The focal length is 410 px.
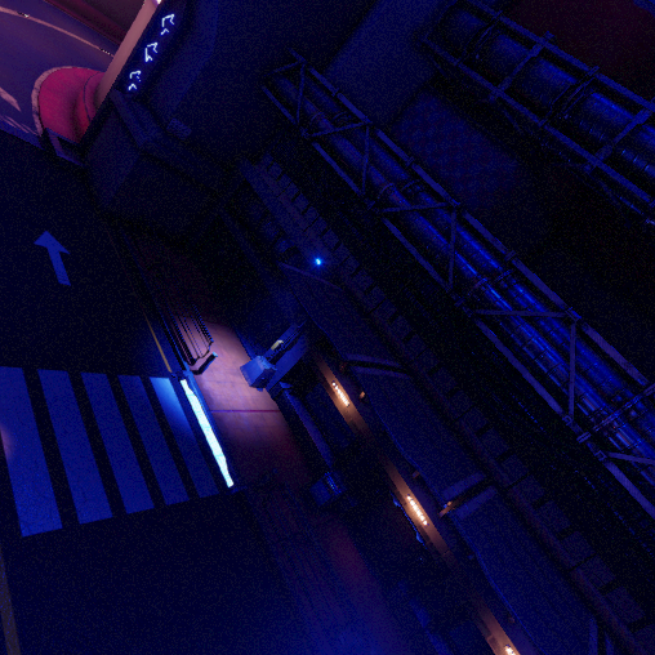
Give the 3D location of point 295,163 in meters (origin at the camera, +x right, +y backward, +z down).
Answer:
(-1.46, -21.24, -8.08)

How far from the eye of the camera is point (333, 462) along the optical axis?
1607 cm

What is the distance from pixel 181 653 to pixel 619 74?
79.5 feet

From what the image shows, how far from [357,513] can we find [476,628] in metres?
5.27

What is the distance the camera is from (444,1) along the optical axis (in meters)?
18.8

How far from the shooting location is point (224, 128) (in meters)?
20.2

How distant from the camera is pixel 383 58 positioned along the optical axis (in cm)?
1972

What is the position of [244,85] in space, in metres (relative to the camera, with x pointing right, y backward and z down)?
(-3.57, -19.29, -10.60)

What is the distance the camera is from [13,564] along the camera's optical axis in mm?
8084

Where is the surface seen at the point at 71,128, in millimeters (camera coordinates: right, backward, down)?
(-13670, -24161, -10631)

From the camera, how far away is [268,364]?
57.8 ft

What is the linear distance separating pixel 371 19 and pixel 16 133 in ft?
54.3

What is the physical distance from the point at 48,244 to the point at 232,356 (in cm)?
762

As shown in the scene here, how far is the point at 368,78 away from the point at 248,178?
735cm

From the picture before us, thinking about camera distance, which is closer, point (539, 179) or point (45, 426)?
point (45, 426)

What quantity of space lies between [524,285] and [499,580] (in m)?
8.51

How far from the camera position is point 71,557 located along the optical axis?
8.77 metres

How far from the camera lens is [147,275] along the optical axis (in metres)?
18.4

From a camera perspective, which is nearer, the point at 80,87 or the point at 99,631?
the point at 99,631

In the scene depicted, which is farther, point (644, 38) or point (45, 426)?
point (644, 38)

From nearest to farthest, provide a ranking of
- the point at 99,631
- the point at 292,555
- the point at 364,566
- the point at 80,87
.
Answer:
the point at 99,631 → the point at 292,555 → the point at 364,566 → the point at 80,87

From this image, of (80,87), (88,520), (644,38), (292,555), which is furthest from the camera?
(80,87)

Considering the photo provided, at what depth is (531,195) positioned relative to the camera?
18157 mm
